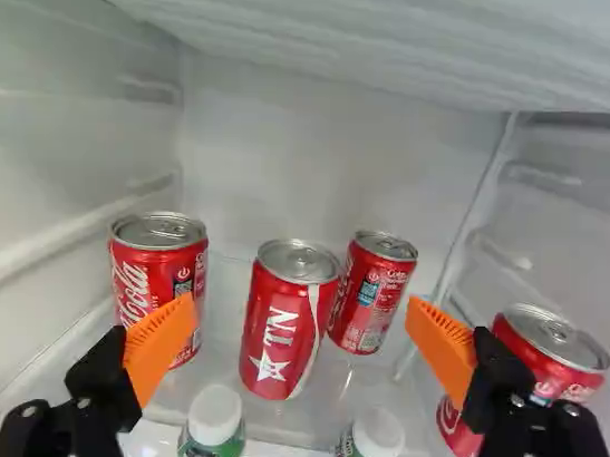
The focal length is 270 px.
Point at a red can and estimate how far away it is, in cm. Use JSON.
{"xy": [280, 336], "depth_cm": 16.3}
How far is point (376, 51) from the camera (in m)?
0.15
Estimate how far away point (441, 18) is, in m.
0.09
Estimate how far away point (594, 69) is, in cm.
10.3
